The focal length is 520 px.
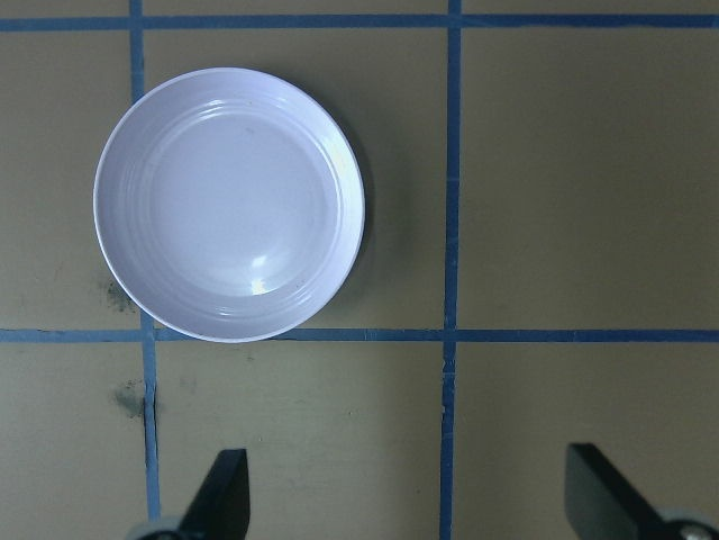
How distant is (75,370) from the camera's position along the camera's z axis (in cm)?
42.2

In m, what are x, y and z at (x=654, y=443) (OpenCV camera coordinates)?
(0.233, 0.143, 0.418)

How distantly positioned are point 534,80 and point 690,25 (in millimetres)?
124

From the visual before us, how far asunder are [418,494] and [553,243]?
23.0 centimetres

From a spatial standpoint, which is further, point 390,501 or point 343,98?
point 390,501

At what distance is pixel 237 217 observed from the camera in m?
0.406

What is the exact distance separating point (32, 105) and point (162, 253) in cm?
15.5

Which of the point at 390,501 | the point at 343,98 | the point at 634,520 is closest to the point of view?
the point at 634,520

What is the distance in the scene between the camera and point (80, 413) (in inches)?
16.72

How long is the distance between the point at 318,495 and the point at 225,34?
373 mm

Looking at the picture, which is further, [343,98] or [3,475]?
[3,475]

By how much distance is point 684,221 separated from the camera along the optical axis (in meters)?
0.403

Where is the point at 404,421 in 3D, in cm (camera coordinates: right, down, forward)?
(3.2, 12.5, 42.0)

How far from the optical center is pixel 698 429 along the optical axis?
0.416 metres

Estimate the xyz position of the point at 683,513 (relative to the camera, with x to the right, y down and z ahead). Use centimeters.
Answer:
(26.0, 20.2, 42.2)

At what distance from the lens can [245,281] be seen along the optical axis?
0.410m

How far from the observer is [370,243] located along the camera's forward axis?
16.07 inches

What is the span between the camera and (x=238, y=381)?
0.420 meters

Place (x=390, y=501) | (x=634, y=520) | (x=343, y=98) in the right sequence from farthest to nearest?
1. (x=390, y=501)
2. (x=343, y=98)
3. (x=634, y=520)

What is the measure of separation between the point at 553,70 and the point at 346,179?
17.8 centimetres

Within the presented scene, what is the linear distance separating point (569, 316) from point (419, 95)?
0.209m

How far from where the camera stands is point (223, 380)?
420 millimetres

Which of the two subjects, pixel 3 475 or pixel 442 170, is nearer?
pixel 442 170
